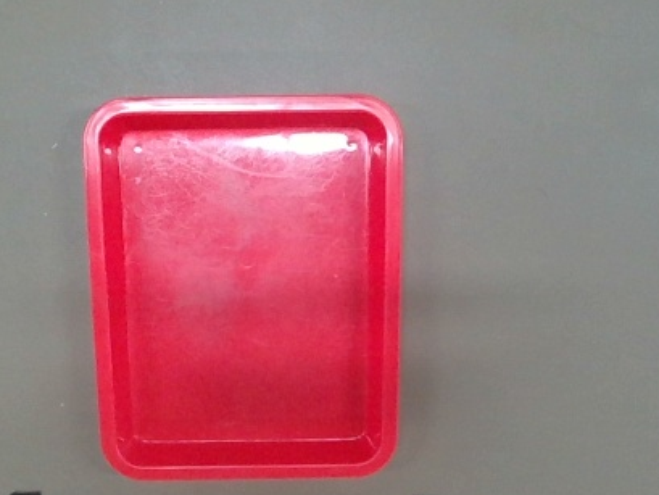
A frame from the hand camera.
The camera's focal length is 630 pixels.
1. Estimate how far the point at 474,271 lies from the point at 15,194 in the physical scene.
41.4 cm
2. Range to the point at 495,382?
58.5 cm
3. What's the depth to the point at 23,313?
54.0 cm
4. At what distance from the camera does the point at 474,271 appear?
57.3 cm
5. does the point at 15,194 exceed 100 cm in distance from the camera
no
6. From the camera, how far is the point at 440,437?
58.5 cm
